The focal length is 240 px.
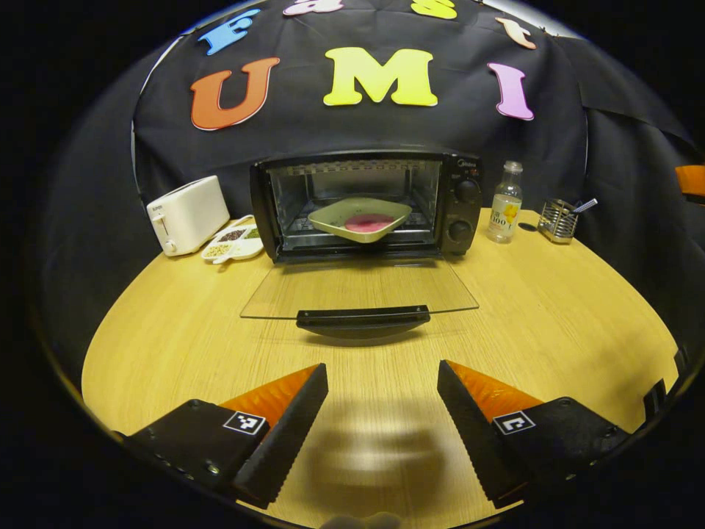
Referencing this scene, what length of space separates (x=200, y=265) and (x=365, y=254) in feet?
1.092

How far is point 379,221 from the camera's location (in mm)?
363

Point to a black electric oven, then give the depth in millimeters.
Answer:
(457, 198), 285 millimeters

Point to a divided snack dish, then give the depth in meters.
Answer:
(233, 243), 0.435 meters

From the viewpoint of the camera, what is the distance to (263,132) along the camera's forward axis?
53.0 centimetres

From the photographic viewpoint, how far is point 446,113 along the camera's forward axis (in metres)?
0.508

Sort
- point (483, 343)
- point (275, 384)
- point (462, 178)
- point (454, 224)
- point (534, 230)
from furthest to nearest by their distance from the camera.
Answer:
point (534, 230)
point (454, 224)
point (462, 178)
point (483, 343)
point (275, 384)

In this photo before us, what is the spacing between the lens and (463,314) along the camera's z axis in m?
0.253

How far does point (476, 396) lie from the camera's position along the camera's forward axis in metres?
0.086

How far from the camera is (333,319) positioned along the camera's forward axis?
0.219 m

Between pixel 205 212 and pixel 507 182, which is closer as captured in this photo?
pixel 507 182

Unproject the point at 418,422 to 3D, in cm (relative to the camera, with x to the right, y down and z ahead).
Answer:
(5.0, 15.3, 15.1)

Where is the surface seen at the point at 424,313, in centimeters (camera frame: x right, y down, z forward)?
(6.8, 5.3, 21.2)

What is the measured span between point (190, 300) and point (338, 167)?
32.2 centimetres

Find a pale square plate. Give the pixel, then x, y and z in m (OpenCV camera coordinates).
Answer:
(360, 218), at (0.012, -0.087, 0.383)

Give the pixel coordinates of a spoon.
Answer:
(587, 206)

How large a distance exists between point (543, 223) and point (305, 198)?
1.787 ft

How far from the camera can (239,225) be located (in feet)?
1.752

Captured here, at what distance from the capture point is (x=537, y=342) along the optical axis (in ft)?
0.637

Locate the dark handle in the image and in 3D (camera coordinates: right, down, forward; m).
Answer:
[362, 318], at (0.009, 0.058, 0.216)

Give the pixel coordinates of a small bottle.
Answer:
(505, 204)

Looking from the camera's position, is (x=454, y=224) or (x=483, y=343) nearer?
(x=483, y=343)

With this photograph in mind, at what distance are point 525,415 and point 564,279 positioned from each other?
36.9cm
